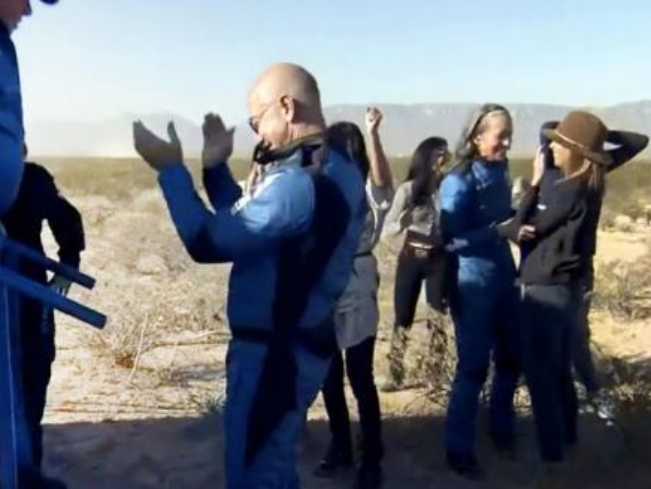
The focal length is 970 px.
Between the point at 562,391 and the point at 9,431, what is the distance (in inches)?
149

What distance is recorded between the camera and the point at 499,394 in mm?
5872

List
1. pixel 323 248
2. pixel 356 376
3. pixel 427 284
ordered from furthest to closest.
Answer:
pixel 427 284 > pixel 356 376 > pixel 323 248

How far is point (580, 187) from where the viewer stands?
5370 millimetres

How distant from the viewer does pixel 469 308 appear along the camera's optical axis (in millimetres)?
5420

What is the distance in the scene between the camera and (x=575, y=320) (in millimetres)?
6034

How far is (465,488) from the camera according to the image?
5.51 metres

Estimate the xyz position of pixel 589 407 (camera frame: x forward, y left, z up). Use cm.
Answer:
(674, -172, -109)

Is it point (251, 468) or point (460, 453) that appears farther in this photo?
point (460, 453)

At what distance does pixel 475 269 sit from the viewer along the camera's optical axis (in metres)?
5.40

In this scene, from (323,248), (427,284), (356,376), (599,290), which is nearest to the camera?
(323,248)

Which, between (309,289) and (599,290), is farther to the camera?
(599,290)

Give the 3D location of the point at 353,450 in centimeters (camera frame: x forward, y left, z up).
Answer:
(579, -16, -122)

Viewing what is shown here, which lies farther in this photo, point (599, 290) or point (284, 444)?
point (599, 290)

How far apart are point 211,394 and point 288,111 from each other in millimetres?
4579

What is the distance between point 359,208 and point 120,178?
4447cm

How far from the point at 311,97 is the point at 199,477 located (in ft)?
9.47

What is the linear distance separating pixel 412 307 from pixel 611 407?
4.58 feet

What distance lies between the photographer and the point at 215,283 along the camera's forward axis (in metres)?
13.0

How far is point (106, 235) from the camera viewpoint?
19980 millimetres

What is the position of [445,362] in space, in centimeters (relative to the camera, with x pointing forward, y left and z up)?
(737, -87, -88)

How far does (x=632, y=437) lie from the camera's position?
6.13m

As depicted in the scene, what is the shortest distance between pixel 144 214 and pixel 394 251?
12369mm
